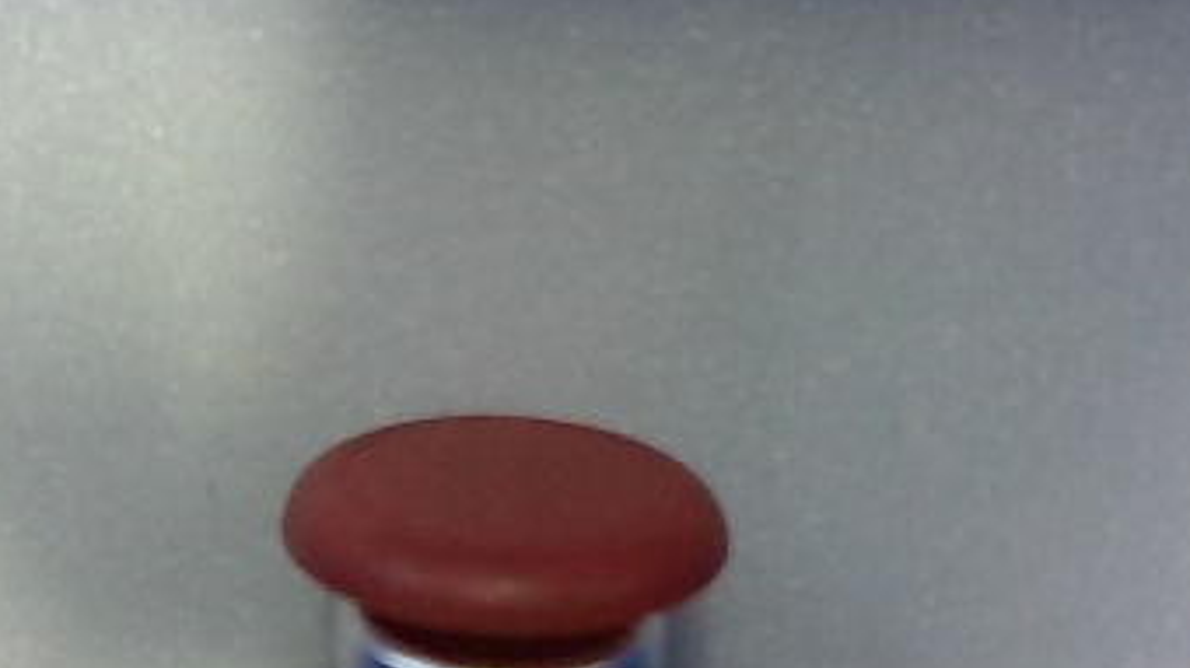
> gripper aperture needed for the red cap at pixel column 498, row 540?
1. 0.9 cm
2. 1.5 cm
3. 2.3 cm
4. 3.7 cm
4
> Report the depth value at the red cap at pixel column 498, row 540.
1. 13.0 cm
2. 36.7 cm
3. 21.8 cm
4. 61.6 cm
1
